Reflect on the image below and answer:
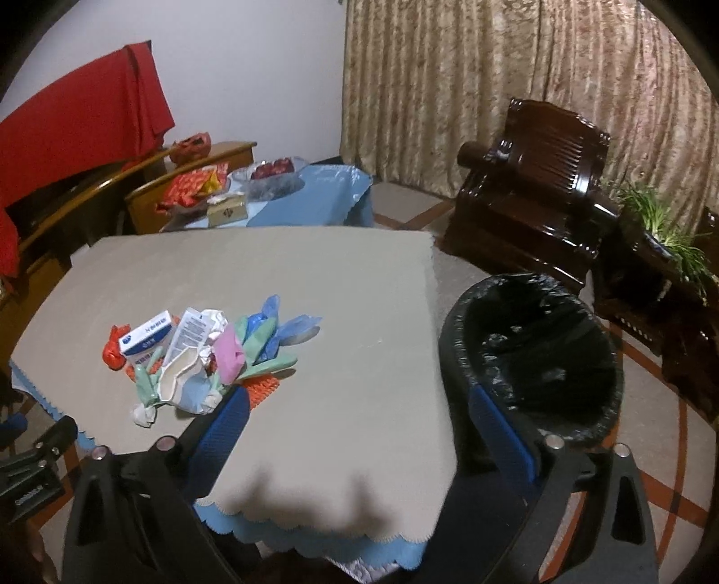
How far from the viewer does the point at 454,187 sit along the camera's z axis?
2045 mm

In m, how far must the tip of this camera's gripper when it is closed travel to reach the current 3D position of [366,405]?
0.225

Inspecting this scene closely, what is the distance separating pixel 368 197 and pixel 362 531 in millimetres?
1197

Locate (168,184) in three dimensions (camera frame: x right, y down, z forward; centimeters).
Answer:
(-98.5, -62.7, 106.4)

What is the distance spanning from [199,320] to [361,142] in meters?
2.516

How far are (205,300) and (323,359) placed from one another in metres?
0.275

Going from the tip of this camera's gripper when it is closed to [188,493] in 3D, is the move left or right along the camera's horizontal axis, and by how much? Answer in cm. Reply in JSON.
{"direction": "left", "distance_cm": 5.3}

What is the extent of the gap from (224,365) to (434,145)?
226.2cm

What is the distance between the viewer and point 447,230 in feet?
4.612

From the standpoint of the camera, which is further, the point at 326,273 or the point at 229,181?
the point at 229,181

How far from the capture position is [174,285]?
0.511 metres

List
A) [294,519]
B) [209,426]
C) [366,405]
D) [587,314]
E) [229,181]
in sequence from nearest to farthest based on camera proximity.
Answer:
[209,426], [294,519], [366,405], [587,314], [229,181]

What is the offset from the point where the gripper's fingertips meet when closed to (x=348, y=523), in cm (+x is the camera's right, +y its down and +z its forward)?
(-1.3, 19.5, 9.9)

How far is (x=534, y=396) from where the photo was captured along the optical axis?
441 mm

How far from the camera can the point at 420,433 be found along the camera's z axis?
305mm

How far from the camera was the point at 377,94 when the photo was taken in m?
1.890

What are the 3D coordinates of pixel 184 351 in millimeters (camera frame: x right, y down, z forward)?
(-226, 59, 300)

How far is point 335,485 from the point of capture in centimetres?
26.0

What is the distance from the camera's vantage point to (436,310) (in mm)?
469

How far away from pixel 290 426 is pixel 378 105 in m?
2.540

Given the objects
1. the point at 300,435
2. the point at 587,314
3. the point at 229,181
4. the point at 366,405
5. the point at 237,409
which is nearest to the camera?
the point at 237,409

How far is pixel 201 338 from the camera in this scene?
332mm

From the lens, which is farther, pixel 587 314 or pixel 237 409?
pixel 587 314

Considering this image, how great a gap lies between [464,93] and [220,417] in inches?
91.09

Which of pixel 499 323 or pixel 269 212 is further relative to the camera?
pixel 269 212

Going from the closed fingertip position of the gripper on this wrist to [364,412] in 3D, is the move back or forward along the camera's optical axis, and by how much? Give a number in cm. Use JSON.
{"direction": "forward", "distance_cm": 20.0}

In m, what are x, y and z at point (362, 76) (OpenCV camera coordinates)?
(0.022, -2.063, 1.842)
